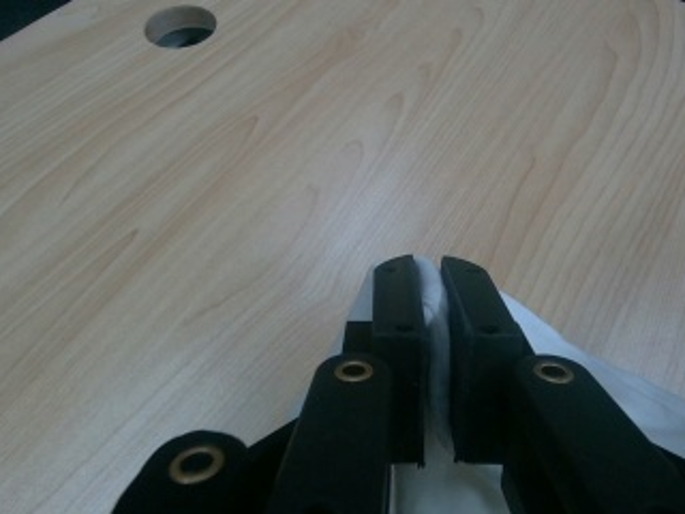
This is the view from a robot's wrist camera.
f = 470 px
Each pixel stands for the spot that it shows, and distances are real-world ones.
The estimated distance from the point at column 33, row 485 to the point at column 90, row 236 is 12 centimetres.
Measured from the camera, the farther of the point at column 356, row 93 and the point at column 660, row 187 is the point at column 356, row 93.
Along the camera's viewing axis, the point at column 508, row 41 is 32 centimetres out.
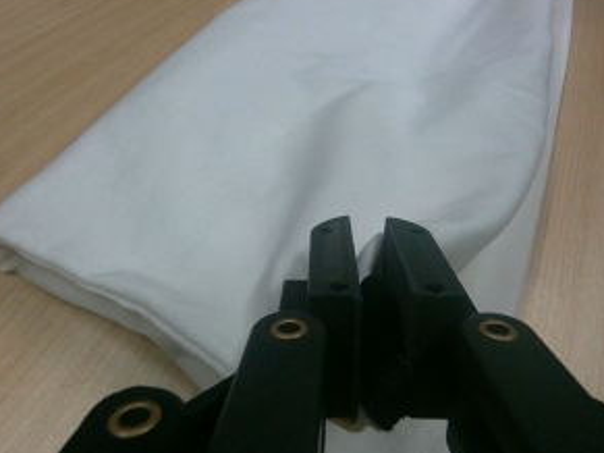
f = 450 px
The estimated distance from the point at column 277, row 111 to the point at column 152, row 173 is 6 centimetres.
Measured from the camera, the farther of the point at column 470, row 233 and the point at column 277, row 111 is the point at column 277, row 111.
Along the camera's viewing axis, the point at column 152, row 173 is 18 centimetres out.
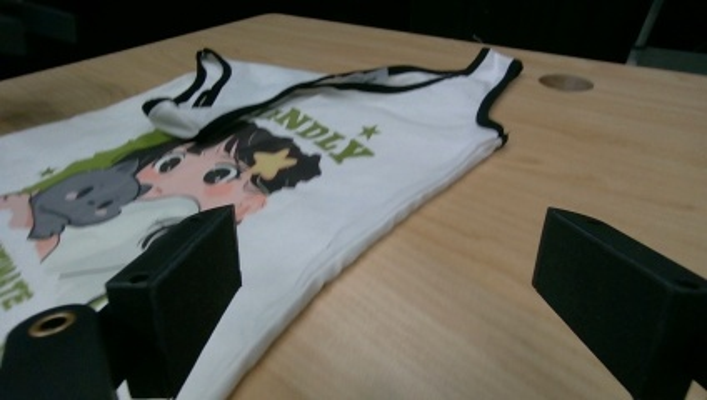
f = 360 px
The estimated distance from the point at column 305, row 229 to the point at column 476, row 350 is 10 centimetres.
Measured from the camera, the farther of the point at column 669, row 49 and the point at column 109, row 107 is the point at column 669, row 49.
Along the camera's viewing axis, the point at column 476, row 350 is 14 centimetres out.
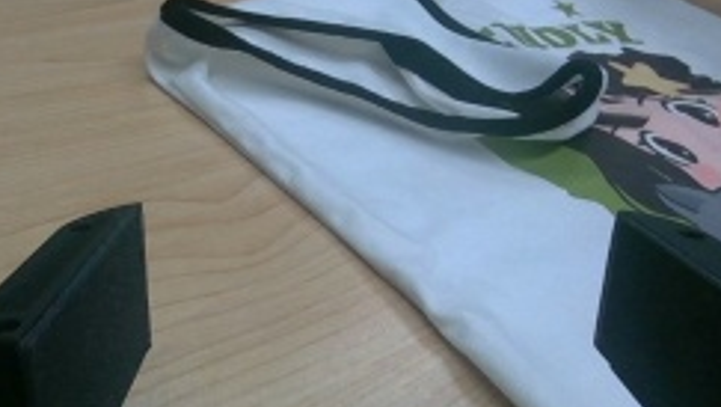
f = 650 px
The estimated distance from the point at column 45, row 254 to the point at column 75, row 60 is 20 centimetres.
Measured from the camera, the farther of the point at column 90, row 152 and the point at column 523, row 161 is the point at column 523, row 161.
Along the camera's viewing axis, the point at column 363, row 357 is 16 centimetres out.
